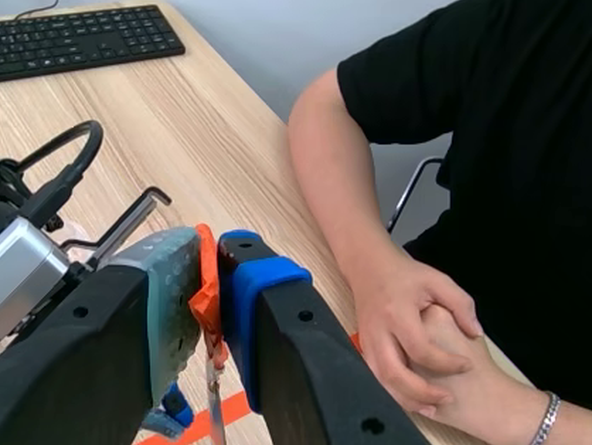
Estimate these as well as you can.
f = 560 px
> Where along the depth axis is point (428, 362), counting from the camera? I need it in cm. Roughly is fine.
about 44 centimeters
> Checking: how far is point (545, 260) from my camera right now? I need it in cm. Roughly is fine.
about 60 centimeters
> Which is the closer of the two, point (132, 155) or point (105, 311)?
point (105, 311)
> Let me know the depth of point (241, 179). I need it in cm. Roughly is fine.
about 64 centimeters
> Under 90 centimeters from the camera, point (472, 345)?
yes
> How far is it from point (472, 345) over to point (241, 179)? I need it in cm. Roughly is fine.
about 31 centimeters
